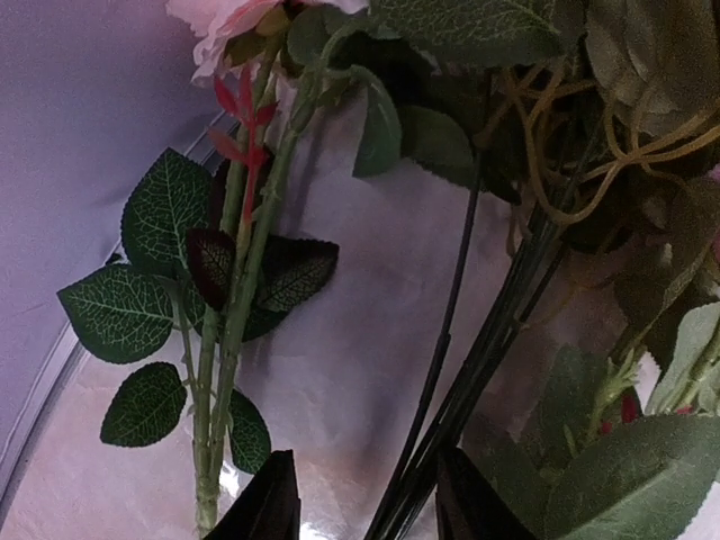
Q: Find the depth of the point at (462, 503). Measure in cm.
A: 6.9 cm
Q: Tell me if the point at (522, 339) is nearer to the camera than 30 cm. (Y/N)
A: Y
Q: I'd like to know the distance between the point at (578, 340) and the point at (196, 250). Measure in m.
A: 0.121 m
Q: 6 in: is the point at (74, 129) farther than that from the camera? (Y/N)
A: N
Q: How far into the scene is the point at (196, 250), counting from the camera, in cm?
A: 9.3 cm
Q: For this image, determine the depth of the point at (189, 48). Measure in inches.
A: 4.8 in
